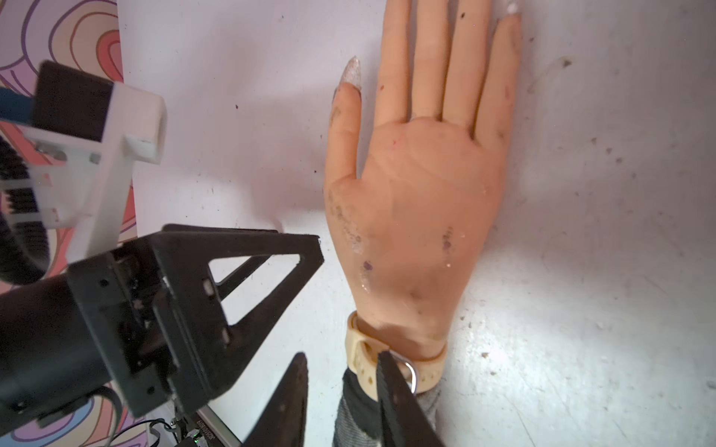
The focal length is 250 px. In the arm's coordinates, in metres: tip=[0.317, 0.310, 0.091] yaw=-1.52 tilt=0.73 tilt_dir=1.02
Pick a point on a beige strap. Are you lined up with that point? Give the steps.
Beige strap: at (364, 348)
Where the gripper would land if it went straight down: (392, 329)
Gap right in the image ≈ -0.012 m
Gap up in the image ≈ -0.010 m
Image right, in the arm's axes = (cos(yaw), sin(yaw)) = (cos(-1.52), sin(-1.52)) = (0.051, -0.999)
Image up, in the arm's axes = (-sin(yaw), cos(yaw)) = (0.999, 0.051)
Move = gap right × image right + gap up × image up = -0.012 × (0.051, -0.999) + (-0.010) × (0.999, 0.051) = (-0.011, 0.011) m
New position = tip + move = (0.317, 0.310) + (-0.011, 0.011) = (0.306, 0.321) m
Distance to move = √((-0.011)² + 0.011²) = 0.016 m
Lined up (within 0.02 m)? 0.016 < 0.02, so yes
